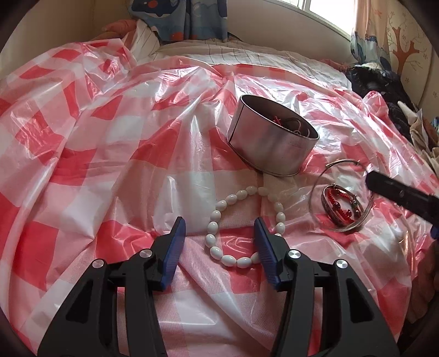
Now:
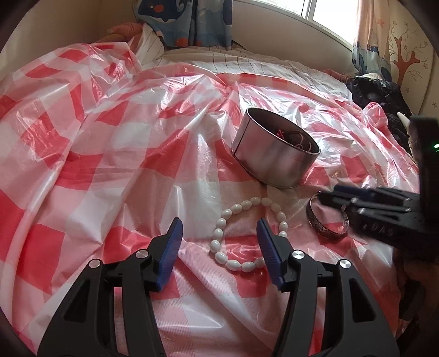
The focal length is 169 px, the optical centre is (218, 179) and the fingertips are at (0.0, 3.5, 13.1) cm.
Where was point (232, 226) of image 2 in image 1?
[227, 218]
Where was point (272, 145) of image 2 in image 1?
[269, 132]
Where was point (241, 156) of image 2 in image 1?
[236, 144]
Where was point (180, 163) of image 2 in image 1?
[172, 153]
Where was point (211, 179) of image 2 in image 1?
[204, 169]
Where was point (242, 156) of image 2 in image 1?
[237, 144]
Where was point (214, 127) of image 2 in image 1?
[208, 116]
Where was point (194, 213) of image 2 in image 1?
[188, 205]
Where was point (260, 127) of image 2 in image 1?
[255, 113]
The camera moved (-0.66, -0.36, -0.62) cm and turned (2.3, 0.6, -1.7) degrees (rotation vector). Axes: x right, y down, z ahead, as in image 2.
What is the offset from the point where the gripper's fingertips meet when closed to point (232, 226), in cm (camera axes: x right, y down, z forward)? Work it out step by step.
Match in image 1: (227, 218)
Lens distortion: small
Corrected for the turn = (227, 218) rotated by (-2.3, -0.6, 1.7) degrees = (224, 225)
Shift in x = 224 - 232 = -8 px, too small to triangulate
Depth by eye ~ 13.3 cm
Right of the camera = (x - centre x) * depth / focal length = (232 - 218) * 13.3 / 169 = 1.1 cm
Down from the camera = (y - centre y) * depth / focal length = (226 - 179) * 13.3 / 169 = 3.7 cm
Offset = (right, down, depth) - fingertips = (1.1, 3.7, 13.3) - (0.0, 3.5, 13.1) = (1.1, 0.2, 0.2) cm
Is that point where the fingertips would close? yes
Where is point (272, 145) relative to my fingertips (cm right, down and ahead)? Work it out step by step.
Match in image 1: (269, 132)
Lens distortion: small
Corrected for the turn = (269, 132) rotated by (-2.3, -0.6, 1.7) degrees = (268, 141)
Shift in x = 268 - 272 = -4 px, too small to triangulate
Depth by eye ~ 14.7 cm
Right of the camera ~ 4.9 cm
Down from the camera ~ -3.1 cm
Offset = (right, down, depth) - fingertips = (4.9, -3.1, 14.7) - (0.0, 3.5, 13.1) = (4.9, -6.6, 1.6) cm
Is that point where the fingertips would close? no
